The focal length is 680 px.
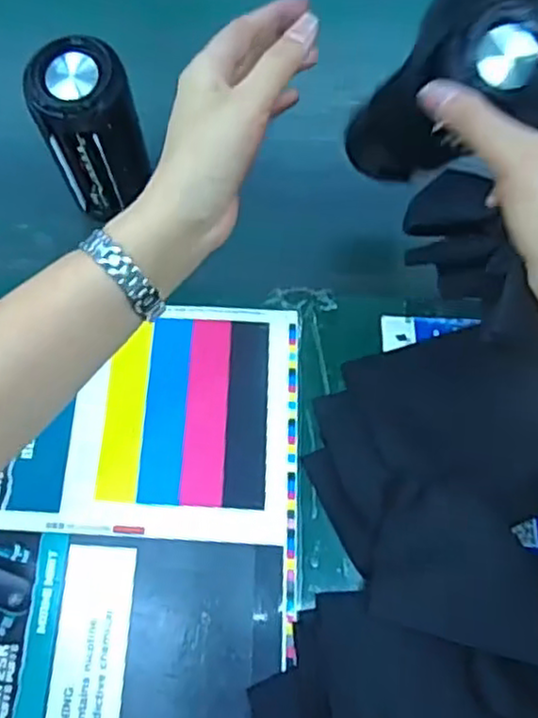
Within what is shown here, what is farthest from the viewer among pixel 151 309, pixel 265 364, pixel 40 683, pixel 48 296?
pixel 265 364

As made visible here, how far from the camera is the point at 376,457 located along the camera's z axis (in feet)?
1.44

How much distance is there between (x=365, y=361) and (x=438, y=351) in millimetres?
50

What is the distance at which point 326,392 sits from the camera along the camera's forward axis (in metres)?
0.46

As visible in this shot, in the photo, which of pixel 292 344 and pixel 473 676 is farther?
pixel 292 344

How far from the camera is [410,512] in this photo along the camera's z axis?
1.398ft

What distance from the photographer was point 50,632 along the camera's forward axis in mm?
400

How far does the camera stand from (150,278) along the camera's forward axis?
0.34 meters

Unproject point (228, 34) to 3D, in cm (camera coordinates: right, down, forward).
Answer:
(-2.3, -18.4, 36.9)

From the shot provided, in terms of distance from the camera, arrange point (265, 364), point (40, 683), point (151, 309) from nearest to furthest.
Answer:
point (151, 309), point (40, 683), point (265, 364)

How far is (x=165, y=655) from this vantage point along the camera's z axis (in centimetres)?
39.8

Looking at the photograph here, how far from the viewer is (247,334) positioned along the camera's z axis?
0.47 m

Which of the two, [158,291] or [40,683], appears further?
[40,683]

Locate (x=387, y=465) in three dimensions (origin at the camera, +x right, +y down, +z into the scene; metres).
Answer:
(0.071, 0.063, 0.437)

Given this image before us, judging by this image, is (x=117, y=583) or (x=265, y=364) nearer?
(x=117, y=583)

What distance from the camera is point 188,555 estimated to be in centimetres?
41.7

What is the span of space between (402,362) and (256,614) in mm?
184

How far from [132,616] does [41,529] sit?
7.7 cm

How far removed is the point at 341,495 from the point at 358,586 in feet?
0.17

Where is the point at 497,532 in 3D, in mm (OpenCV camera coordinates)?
(129, 97, 414)

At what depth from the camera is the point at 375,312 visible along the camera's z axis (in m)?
0.48

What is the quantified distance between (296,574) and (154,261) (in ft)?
0.67

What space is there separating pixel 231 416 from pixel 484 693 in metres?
0.20
